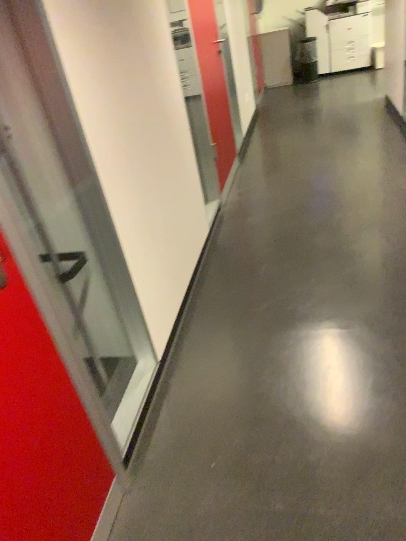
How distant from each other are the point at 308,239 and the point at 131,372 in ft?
4.74

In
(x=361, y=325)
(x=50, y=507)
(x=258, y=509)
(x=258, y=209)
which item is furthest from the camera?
(x=258, y=209)

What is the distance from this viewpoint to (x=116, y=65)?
175 centimetres

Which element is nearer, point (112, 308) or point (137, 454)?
point (137, 454)

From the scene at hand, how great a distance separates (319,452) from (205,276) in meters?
1.29

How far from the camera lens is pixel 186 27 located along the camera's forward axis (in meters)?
3.08

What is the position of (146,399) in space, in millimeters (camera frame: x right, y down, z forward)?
(-231, 556, 1853)

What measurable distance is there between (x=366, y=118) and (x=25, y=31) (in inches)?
165

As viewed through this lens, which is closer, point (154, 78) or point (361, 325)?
point (361, 325)

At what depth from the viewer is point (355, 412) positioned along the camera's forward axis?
1630 mm

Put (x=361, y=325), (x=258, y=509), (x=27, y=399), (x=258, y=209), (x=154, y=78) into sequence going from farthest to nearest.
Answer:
(x=258, y=209), (x=154, y=78), (x=361, y=325), (x=258, y=509), (x=27, y=399)

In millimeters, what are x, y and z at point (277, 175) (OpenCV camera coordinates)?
(634, -755, 3797)

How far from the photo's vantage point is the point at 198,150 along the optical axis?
312 centimetres

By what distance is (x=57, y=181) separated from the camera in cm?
158

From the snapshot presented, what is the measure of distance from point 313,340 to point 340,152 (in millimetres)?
2483

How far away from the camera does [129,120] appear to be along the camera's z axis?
1850 millimetres

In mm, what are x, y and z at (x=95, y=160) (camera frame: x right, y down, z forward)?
(-362, -352, 1521)

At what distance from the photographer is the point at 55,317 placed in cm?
117

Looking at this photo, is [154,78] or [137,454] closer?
[137,454]

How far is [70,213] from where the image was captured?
1620 millimetres

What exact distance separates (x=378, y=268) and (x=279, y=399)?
3.33 ft

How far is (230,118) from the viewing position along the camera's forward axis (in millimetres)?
4652

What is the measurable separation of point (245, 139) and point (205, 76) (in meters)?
1.66
